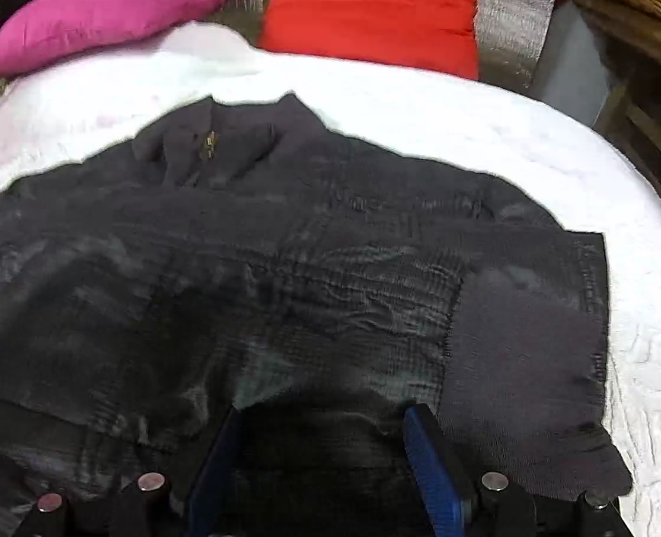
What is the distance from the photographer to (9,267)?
14.6cm

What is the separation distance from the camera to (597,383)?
0.121 m

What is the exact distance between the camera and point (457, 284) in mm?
149

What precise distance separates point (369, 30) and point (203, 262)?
575 mm

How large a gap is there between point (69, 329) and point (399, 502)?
0.140 metres

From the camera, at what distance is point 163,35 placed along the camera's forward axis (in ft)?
1.379

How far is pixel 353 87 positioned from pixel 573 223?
289 mm

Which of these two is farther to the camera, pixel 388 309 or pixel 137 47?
pixel 137 47

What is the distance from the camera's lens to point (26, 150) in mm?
363

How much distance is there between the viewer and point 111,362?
0.370 feet

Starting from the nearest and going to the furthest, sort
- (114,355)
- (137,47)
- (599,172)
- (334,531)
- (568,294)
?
(334,531) < (114,355) < (568,294) < (599,172) < (137,47)

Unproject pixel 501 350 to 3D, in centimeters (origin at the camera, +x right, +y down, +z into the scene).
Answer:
(6.6, 3.0, 12.6)

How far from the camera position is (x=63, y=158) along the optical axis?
32.3cm

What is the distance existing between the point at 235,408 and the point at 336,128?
281mm

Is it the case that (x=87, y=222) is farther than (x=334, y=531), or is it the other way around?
(x=87, y=222)

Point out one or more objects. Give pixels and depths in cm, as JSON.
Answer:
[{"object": "knit cuff", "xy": [525, 346], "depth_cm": 12.9}]

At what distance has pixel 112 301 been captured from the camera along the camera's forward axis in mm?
131

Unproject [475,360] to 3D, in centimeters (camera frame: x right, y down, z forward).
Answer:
(5.4, 3.3, 12.3)
